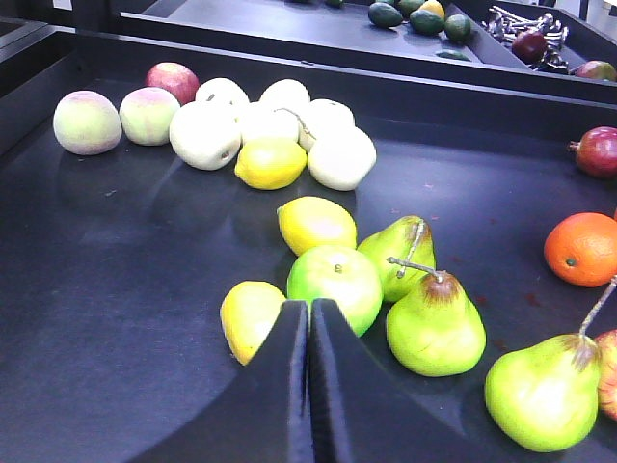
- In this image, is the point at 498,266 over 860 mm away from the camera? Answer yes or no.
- No
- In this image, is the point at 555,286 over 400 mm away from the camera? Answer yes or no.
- Yes
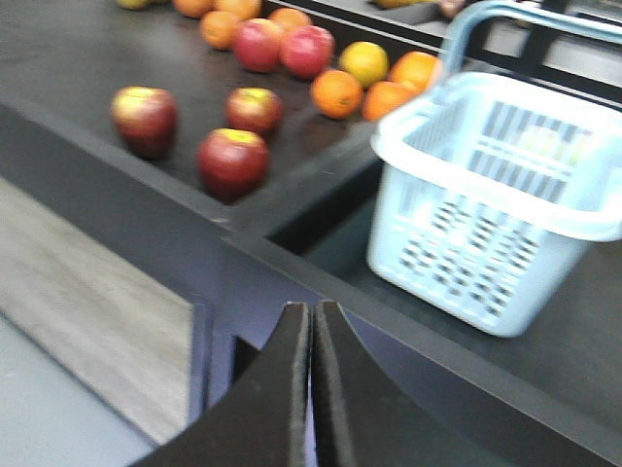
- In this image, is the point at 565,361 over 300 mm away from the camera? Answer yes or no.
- Yes
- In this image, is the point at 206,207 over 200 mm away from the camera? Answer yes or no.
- Yes
